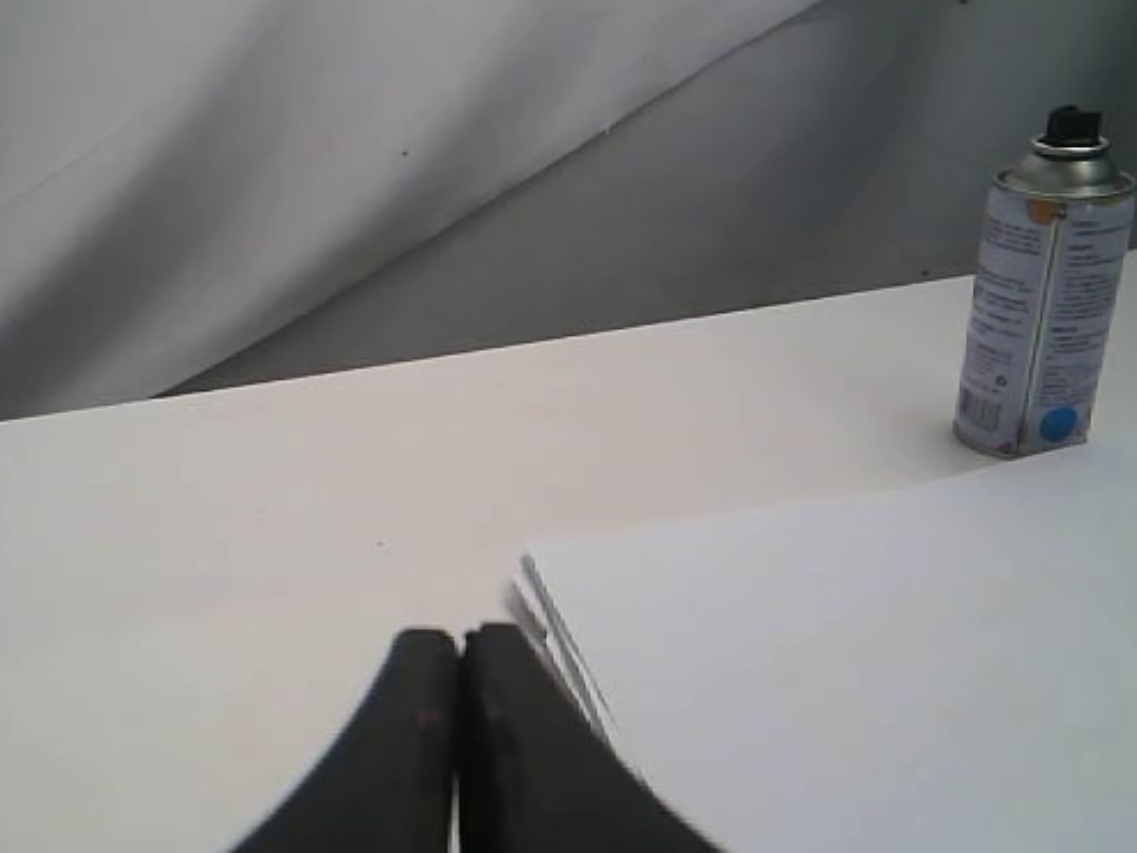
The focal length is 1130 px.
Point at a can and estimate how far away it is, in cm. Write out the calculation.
Pixel: (1057, 231)
Edges: (1015, 456), (1078, 109)
Size in pixels = sqrt((1078 - 1015)**2 + (456 - 109)**2) = 353 px
True size ~ 16.0 cm
Depth = focal length * true size / size in pixels = 1130 * 16.0 / 353 = 51.2 cm
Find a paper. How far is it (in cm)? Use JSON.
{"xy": [912, 699], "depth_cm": 40.7}
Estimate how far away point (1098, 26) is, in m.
1.05
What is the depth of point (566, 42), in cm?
93.5
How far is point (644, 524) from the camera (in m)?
0.53
